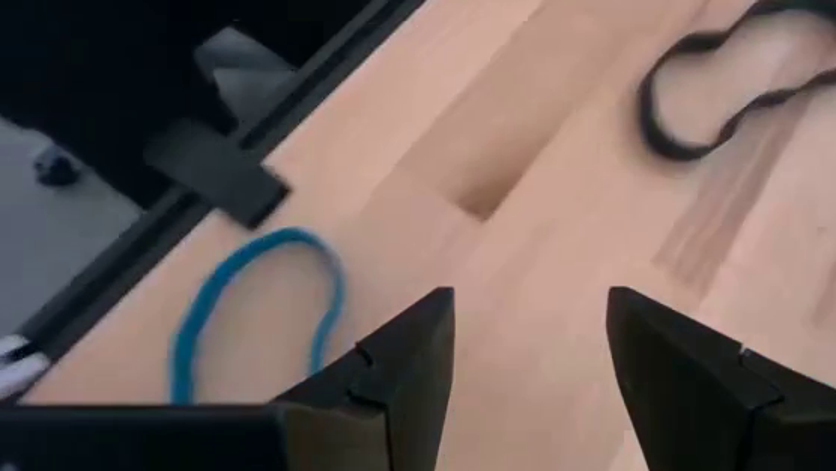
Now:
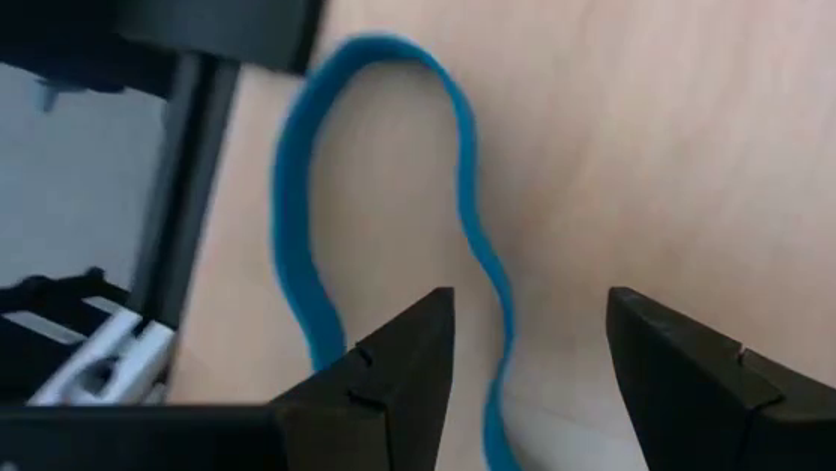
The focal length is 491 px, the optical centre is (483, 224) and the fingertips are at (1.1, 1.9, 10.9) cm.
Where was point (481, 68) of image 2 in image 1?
[363, 267]
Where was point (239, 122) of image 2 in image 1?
[189, 242]
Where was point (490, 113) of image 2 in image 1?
[358, 296]
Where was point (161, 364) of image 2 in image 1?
[23, 386]
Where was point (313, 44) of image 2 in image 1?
[266, 216]
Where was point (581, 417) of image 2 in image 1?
out of view
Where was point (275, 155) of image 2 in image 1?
[213, 270]
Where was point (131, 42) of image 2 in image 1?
[147, 165]
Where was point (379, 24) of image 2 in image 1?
[309, 223]
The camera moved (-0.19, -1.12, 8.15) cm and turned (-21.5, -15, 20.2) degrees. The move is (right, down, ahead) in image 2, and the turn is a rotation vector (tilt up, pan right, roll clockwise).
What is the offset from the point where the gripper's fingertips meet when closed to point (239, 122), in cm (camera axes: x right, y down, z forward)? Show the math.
Match in image 1: (189, 242)
Lens distortion: small
Corrected for the turn = (189, 242) rotated by (21.5, 15, -20.2) degrees = (328, 136)
Parallax in x = 328 - 239 = 89 px
Pixels from centre = 328 - 483 = -155 px
Depth = (focal length * move right - pixels from centre * move ahead) / parallax = (491 * (-0.19) - (-155) * 8.15) / 89 = (-93.29 - (-1263.25)) / 89 = 1169.96 / 89 = 13.1 cm
Right of the camera = (x - centre x) * depth / focal length = (239 - 483) * 13.1 / 491 = -6.5 cm
Down from the camera = (y - centre y) * depth / focal length = (122 - 224) * 13.1 / 491 = -2.7 cm
From the fingertips = (right, down, depth) - fingertips = (-6.5, -2.7, 13.1) - (1.1, 1.9, 10.9) = (-7.6, -4.6, 2.2) cm
If I closed now, would that point be between the fingertips? no
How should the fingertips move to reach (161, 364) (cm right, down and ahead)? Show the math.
Match in image 1: (23, 386)
Lens distortion: small
Corrected for the turn = (23, 386) rotated by (21.5, 15, -20.2) degrees = (278, 283)
Parallax in x = 278 - 161 = 117 px
Pixels from centre = 278 - 483 = -205 px
Depth = (focal length * move right - pixels from centre * move ahead) / parallax = (491 * (-0.19) - (-205) * 8.15) / 117 = (-93.29 - (-1670.75)) / 117 = 1577.46 / 117 = 13.5 cm
Right of the camera ≈ -9.0 cm
Down from the camera ≈ 3.9 cm
From the fingertips = (right, down, depth) - fingertips = (-9.0, 3.9, 13.5) - (1.1, 1.9, 10.9) = (-10.1, 2.0, 2.6) cm
If I closed now, would that point be between the fingertips? no
